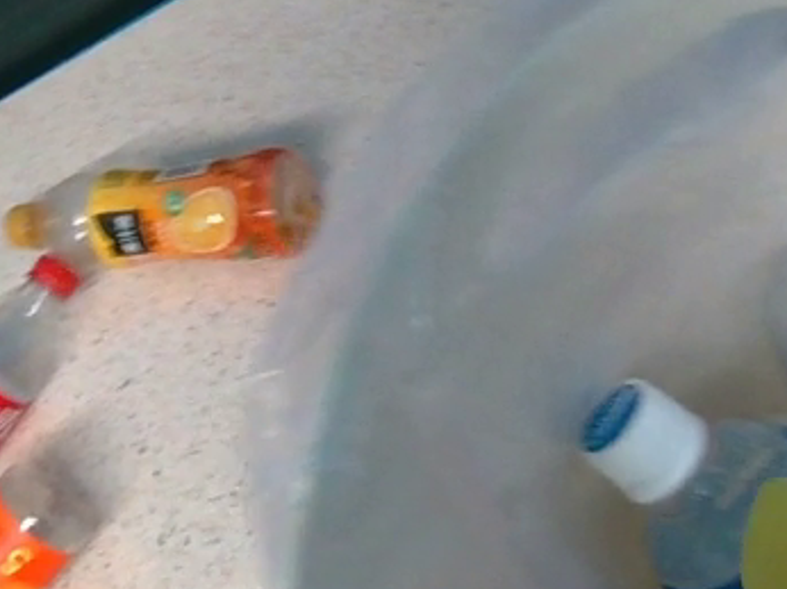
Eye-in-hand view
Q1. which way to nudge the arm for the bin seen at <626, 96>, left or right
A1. Right.

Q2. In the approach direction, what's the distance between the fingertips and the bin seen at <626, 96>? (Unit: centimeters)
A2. 11.8 cm.

